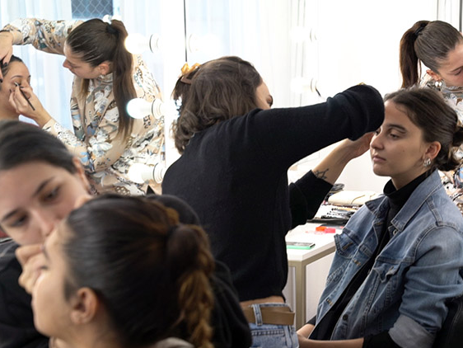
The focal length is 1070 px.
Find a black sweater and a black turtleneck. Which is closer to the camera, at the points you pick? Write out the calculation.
Black sweater: at (259, 180), depth ≈ 229.3 cm
Black turtleneck: at (379, 341), depth ≈ 254.2 cm
Compare the depths: 229.3 < 254.2
Answer: black sweater
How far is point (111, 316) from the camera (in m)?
1.817
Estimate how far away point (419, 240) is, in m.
2.580
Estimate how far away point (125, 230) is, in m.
1.811
